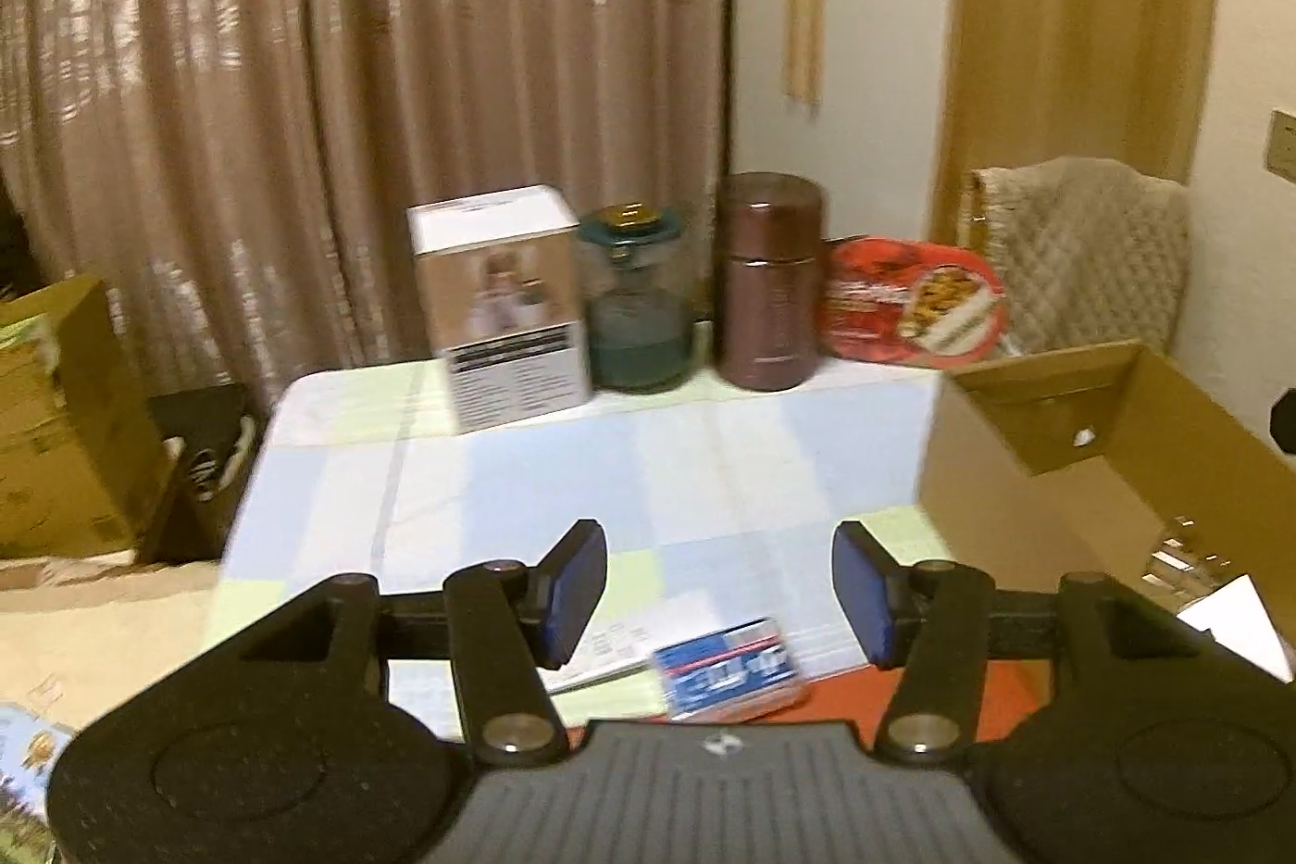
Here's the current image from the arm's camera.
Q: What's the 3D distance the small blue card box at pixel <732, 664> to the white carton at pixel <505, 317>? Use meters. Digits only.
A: 0.345
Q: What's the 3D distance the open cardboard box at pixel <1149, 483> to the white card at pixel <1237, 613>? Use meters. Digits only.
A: 0.200
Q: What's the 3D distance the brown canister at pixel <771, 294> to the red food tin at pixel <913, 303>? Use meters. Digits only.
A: 0.164
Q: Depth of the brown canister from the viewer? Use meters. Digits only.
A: 0.634
